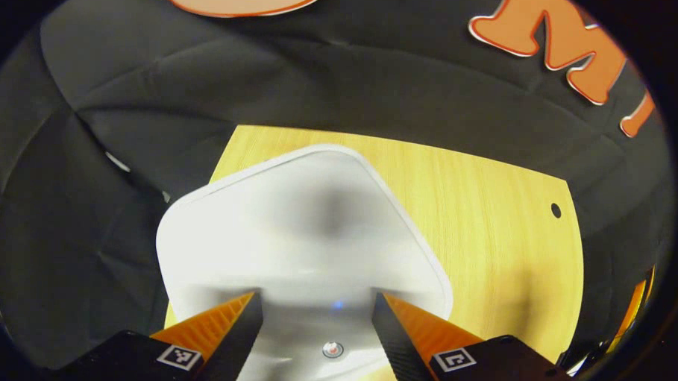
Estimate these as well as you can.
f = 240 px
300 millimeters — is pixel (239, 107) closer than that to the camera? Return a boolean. False
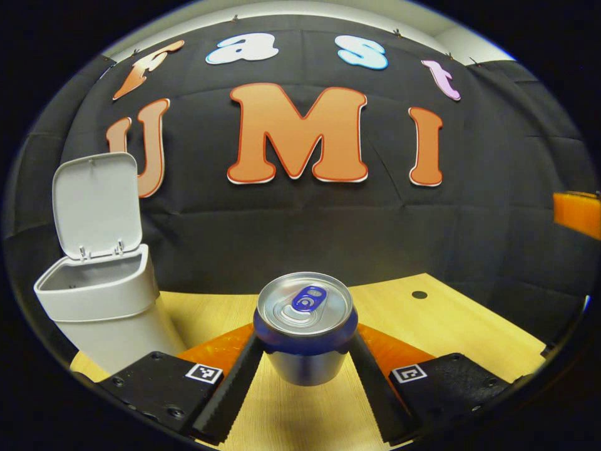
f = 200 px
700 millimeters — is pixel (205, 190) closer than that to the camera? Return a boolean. True
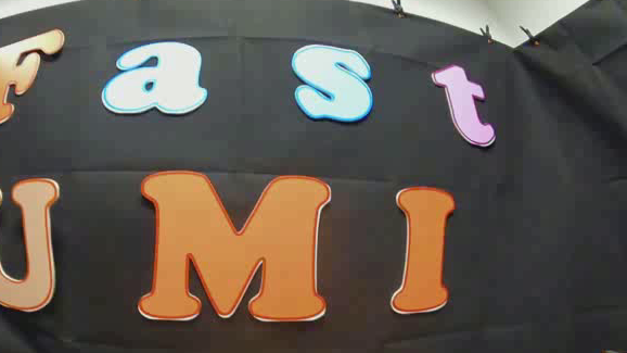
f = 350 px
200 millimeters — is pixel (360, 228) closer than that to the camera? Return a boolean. False
